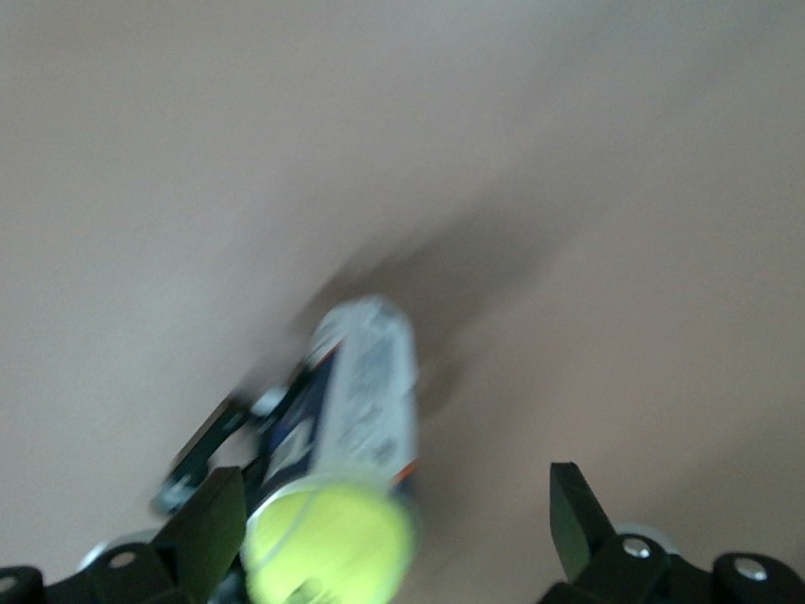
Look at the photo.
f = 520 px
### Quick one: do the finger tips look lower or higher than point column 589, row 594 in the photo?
higher

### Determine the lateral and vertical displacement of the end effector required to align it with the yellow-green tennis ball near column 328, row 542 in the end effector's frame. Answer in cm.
3.4 cm left; 6.0 cm down

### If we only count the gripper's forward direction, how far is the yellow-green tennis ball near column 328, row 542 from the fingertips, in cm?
5.5 cm

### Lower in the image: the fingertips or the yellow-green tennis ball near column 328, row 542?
the yellow-green tennis ball near column 328, row 542

